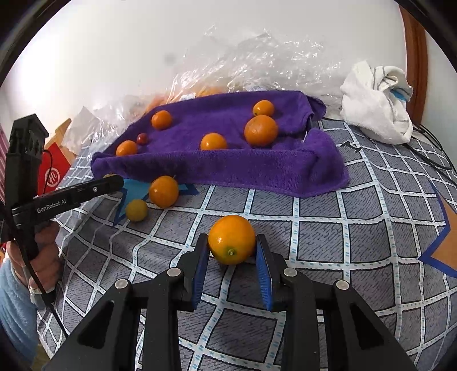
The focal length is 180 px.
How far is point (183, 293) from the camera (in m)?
0.066
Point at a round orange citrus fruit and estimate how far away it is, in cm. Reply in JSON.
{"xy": [162, 119], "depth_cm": 30.2}
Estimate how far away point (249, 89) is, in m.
0.313
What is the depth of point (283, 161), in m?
0.143
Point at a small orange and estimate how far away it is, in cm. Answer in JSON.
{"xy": [260, 129], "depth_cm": 18.9}
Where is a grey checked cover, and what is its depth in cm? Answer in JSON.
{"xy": [364, 233], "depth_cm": 10.8}
